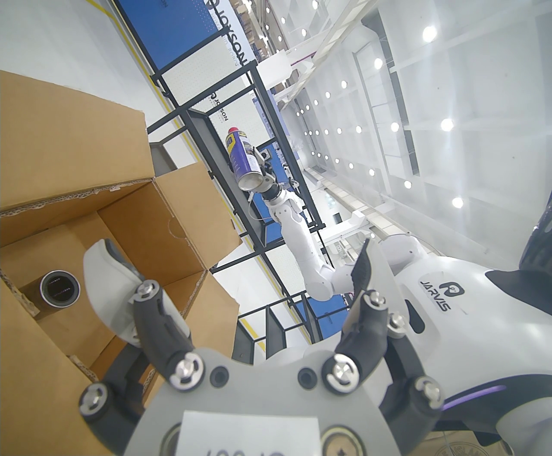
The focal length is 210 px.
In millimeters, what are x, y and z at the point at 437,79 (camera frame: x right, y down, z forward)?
(3360, -2937, 3668)

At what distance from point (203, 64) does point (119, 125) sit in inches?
118.08

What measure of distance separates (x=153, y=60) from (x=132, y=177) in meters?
3.171

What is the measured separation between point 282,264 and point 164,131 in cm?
258.3

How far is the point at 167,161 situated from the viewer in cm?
124.9

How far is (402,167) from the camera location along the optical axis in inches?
208.24

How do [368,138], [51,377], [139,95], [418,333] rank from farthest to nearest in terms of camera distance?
[368,138] > [139,95] > [418,333] > [51,377]

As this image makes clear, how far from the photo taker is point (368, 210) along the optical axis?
21.087ft

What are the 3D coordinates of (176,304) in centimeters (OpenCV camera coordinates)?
(-16.2, 13.4, 37.9)

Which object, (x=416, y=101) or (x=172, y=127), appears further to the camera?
(x=416, y=101)

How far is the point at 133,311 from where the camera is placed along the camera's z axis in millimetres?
80

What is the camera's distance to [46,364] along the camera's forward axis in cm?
14.6

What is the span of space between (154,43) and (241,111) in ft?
4.299

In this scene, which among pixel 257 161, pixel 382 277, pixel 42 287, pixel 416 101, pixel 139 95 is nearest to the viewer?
pixel 382 277

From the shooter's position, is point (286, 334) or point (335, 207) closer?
point (286, 334)

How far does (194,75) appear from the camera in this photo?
8.403ft

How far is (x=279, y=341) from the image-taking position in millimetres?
1701

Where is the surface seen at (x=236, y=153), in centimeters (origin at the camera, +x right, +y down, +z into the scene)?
(-6.9, -19.2, 50.9)

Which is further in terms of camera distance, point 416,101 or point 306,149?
point 306,149

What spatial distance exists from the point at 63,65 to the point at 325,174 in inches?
267.29

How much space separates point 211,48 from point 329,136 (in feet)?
17.293

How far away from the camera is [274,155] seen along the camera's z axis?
9.828ft

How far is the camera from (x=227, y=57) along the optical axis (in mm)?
2504
